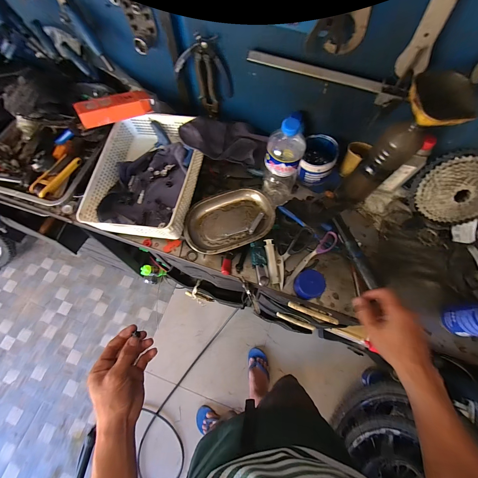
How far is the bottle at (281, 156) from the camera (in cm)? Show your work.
Edges: (300, 119), (273, 205)
True size ≈ 21.1 cm
Size in the image = √((300 − 273)² + (205 − 119)²) = 90 px
Focal length ≈ 240 px
Depth = focal length × true size / size in the image = 240 × 21.1 / 90 = 56.3 cm
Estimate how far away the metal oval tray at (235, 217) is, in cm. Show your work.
Edges: (183, 236), (274, 206)
True size ≈ 24.1 cm
Size in the image = √((274 − 183)² + (236 − 206)²) = 96 px
Depth = focal length × true size / size in the image = 240 × 24.1 / 96 = 60.2 cm
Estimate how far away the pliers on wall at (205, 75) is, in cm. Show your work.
Edges: (196, 34), (216, 117)
True size ≈ 21.3 cm
Size in the image = √((216 − 196)² + (117 − 34)²) = 85 px
Depth = focal length × true size / size in the image = 240 × 21.3 / 85 = 60.1 cm
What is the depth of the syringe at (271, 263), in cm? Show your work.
Edges: (270, 239), (277, 287)
True size ≈ 11.8 cm
Size in the image = √((277 − 270)² + (287 − 239)²) = 49 px
Depth = focal length × true size / size in the image = 240 × 11.8 / 49 = 57.8 cm
